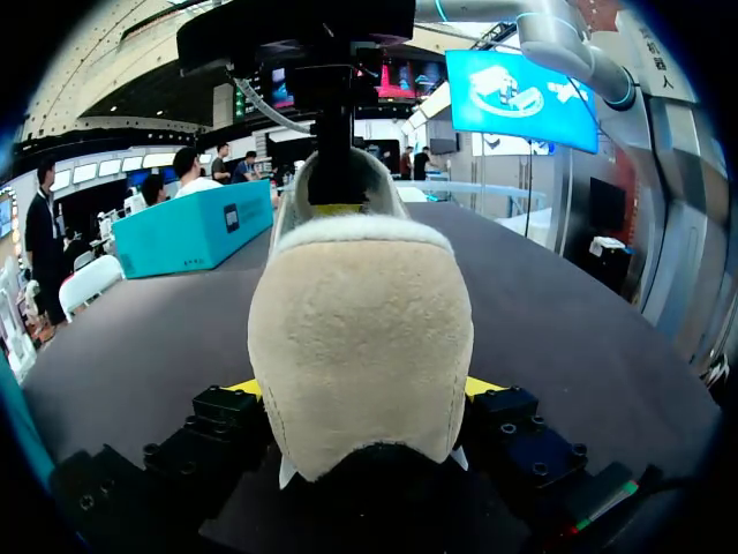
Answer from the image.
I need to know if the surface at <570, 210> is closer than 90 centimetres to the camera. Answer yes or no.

no

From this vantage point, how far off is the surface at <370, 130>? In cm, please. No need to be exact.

582 centimetres

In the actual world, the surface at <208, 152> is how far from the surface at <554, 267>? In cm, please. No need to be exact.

842 centimetres

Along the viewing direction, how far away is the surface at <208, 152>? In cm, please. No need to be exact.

559 centimetres

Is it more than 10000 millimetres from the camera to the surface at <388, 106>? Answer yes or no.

no

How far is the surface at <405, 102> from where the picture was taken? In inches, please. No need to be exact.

213 inches

